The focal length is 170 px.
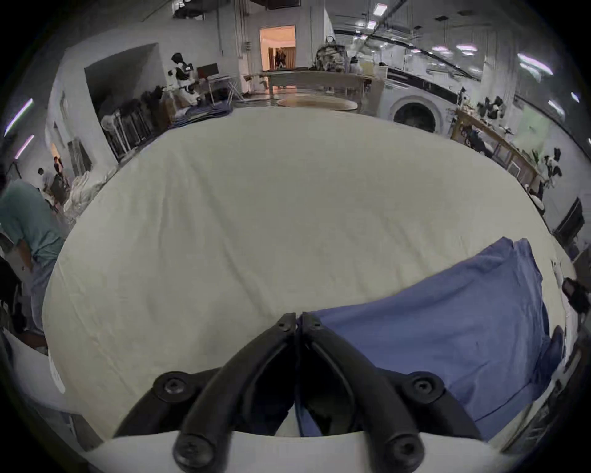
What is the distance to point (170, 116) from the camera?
277.8 cm

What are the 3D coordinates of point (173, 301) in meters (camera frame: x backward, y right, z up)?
(-0.168, -0.147, -0.077)

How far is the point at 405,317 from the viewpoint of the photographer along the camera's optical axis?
0.424 feet

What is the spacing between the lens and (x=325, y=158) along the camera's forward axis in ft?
1.112

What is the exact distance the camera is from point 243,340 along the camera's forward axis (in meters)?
0.150

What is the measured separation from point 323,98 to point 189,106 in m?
2.673

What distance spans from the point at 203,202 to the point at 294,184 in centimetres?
15.2

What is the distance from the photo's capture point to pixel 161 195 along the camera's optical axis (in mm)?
274

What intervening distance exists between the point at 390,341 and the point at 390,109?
1.370m

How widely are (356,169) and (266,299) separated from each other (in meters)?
0.288

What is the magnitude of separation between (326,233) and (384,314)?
0.406 feet

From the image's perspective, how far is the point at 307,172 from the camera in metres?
0.306

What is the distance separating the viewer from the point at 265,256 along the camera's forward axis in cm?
20.4

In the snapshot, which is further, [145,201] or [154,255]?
[145,201]

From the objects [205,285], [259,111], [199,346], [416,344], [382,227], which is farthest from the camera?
[259,111]

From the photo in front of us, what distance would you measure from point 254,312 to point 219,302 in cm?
4.1

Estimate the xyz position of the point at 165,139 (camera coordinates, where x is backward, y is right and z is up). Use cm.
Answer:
(-48.3, -50.2, 37.7)

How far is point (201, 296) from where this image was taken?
17.4 cm

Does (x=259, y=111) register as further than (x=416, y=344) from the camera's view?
Yes

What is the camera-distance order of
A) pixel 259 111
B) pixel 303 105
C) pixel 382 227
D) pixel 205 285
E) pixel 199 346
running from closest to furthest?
pixel 199 346 → pixel 205 285 → pixel 382 227 → pixel 259 111 → pixel 303 105

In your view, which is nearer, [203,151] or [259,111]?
[203,151]

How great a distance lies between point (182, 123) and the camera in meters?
0.538

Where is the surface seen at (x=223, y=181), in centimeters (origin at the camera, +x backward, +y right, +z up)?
(-28.9, -13.1, 10.0)
